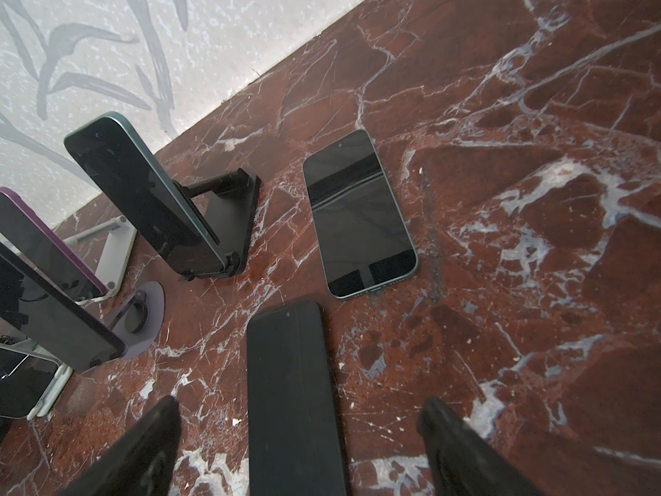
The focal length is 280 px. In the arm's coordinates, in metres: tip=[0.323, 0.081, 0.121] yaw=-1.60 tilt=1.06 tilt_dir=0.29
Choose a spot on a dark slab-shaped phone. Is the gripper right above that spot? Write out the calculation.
Dark slab-shaped phone: pixel (296, 460)
Spot straight below the gripper: (378, 412)
Error right in the picture ≈ -0.056 m
Error up in the picture ≈ -0.026 m
Picture right, in the arm's axes = (cos(yaw), sin(yaw)) = (cos(-1.60), sin(-1.60)) = (-0.029, -1.000)
Picture up, in the arm's axes = (-sin(yaw), cos(yaw)) = (1.000, -0.029)
Move = error right × picture right + error up × picture up = -0.056 × (-0.029, -1.000) + (-0.026) × (1.000, -0.029) = (-0.024, 0.057) m
Goal = tip + move = (0.323, 0.081) + (-0.024, 0.057) = (0.299, 0.138) m
Distance to move = √((-0.024)² + 0.057²) = 0.062 m
Lined up (within 0.02 m)? 0.062 ≥ 0.02, so no
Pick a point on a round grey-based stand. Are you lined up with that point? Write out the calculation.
Round grey-based stand: pixel (137, 342)
Spot straight below the gripper: (378, 412)
Error right in the picture ≈ -0.262 m
Error up in the picture ≈ 0.069 m
Picture right, in the arm's axes = (cos(yaw), sin(yaw)) = (cos(-1.60), sin(-1.60)) = (-0.029, -1.000)
Picture up, in the arm's axes = (-sin(yaw), cos(yaw)) = (1.000, -0.029)
Move = error right × picture right + error up × picture up = -0.262 × (-0.029, -1.000) + 0.069 × (1.000, -0.029) = (0.077, 0.260) m
Goal = tip + move = (0.323, 0.081) + (0.077, 0.260) = (0.400, 0.341) m
Distance to move = √(0.077² + 0.260²) = 0.271 m
Lined up (within 0.02 m)? 0.271 ≥ 0.02, so no
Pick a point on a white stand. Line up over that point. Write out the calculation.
White stand: pixel (115, 255)
Spot straight below the gripper: (378, 412)
Error right in the picture ≈ -0.346 m
Error up in the picture ≈ 0.190 m
Picture right, in the arm's axes = (cos(yaw), sin(yaw)) = (cos(-1.60), sin(-1.60)) = (-0.029, -1.000)
Picture up, in the arm's axes = (-sin(yaw), cos(yaw)) = (1.000, -0.029)
Move = error right × picture right + error up × picture up = -0.346 × (-0.029, -1.000) + 0.190 × (1.000, -0.029) = (0.200, 0.340) m
Goal = tip + move = (0.323, 0.081) + (0.200, 0.340) = (0.523, 0.421) m
Distance to move = √(0.200² + 0.340²) = 0.394 m
Lined up to begin with (within 0.02 m)? 0.394 ≥ 0.02, so no
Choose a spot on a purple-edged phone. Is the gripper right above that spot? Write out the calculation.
Purple-edged phone: pixel (2, 207)
Spot straight below the gripper: (378, 412)
Error right in the picture ≈ -0.335 m
Error up in the picture ≈ 0.182 m
Picture right, in the arm's axes = (cos(yaw), sin(yaw)) = (cos(-1.60), sin(-1.60)) = (-0.029, -1.000)
Picture up, in the arm's axes = (-sin(yaw), cos(yaw)) = (1.000, -0.029)
Move = error right × picture right + error up × picture up = -0.335 × (-0.029, -1.000) + 0.182 × (1.000, -0.029) = (0.192, 0.330) m
Goal = tip + move = (0.323, 0.081) + (0.192, 0.330) = (0.515, 0.411) m
Distance to move = √(0.192² + 0.330²) = 0.382 m
Lined up (within 0.02 m)? 0.382 ≥ 0.02, so no
